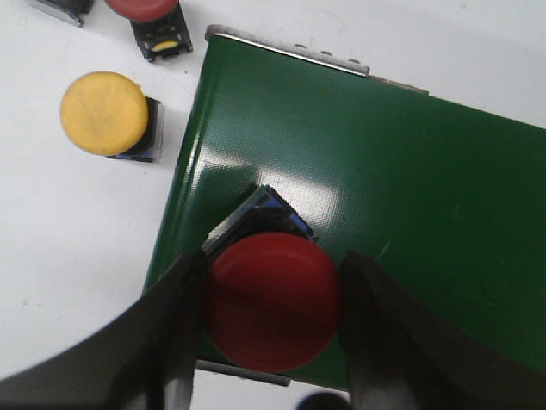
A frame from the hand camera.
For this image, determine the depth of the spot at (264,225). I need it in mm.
Close to 154 mm.

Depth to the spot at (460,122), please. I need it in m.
Estimated at 0.210 m.

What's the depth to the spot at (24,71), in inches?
About 10.0 in from the camera.

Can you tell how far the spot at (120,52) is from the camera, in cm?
Looks like 25.9 cm.

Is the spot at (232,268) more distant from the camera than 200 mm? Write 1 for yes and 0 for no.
0

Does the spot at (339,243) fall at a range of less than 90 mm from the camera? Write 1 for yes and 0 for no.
0

